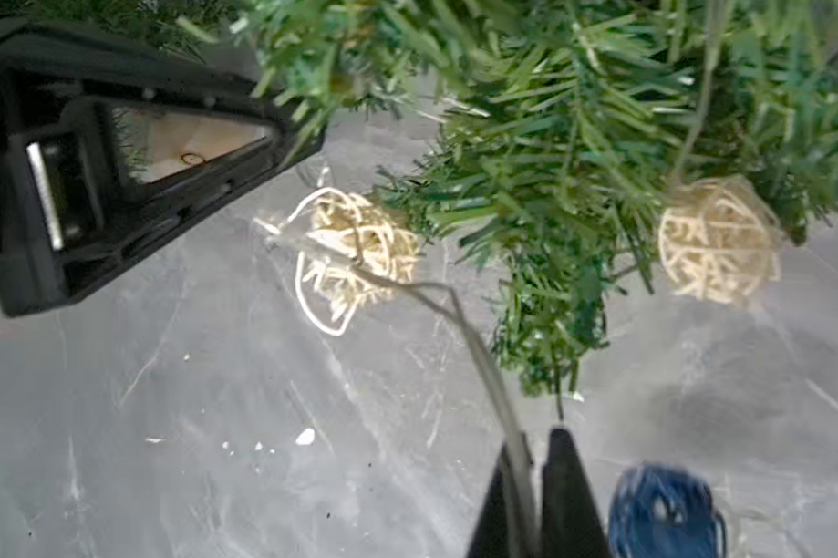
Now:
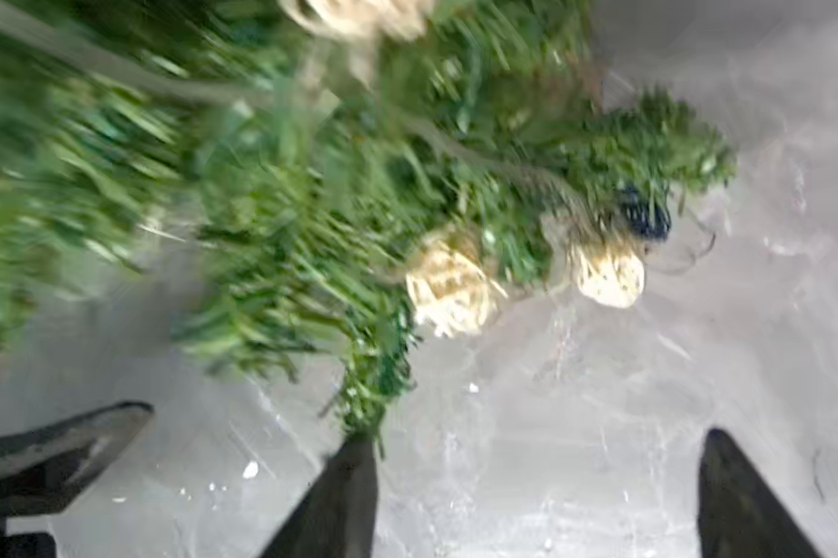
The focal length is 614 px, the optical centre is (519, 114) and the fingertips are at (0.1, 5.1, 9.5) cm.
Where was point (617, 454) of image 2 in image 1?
[742, 504]
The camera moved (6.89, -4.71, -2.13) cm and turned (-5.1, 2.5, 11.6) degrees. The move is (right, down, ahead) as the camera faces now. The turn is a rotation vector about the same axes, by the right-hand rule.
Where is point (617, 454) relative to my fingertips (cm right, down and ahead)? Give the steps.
In image 1: (742, 504)
Lens distortion: small
With the camera's turn undone = (742, 504) rotated by (5.1, -2.5, -11.6) degrees = (766, 380)
Disparity in x = 766 − 617 = 149 px
Pixels from centre = 766 − 519 = 247 px
Depth = (focal length × move right − pixels from centre × move ahead) ÷ disparity = (614 × 6.89 − 247 × (-2.13)) ÷ 149 = (4230.46 − (-526.11)) ÷ 149 = 4756.57 ÷ 149 = 31.9 cm
Right of the camera ≈ 5.1 cm
Down from the camera ≈ 16.5 cm
From the fingertips = (right, down, depth) − fingertips = (5.1, 16.5, 31.9) − (0.1, 5.1, 9.5) = (5.0, 11.4, 22.4) cm
Between the fingers? no
